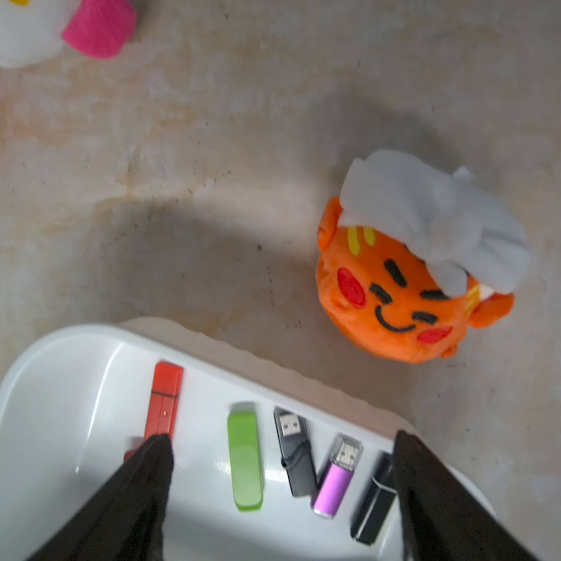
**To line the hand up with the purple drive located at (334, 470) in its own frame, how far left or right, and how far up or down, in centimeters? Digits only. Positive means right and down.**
[+4.1, +10.8]

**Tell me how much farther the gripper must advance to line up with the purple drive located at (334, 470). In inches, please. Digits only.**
2.6

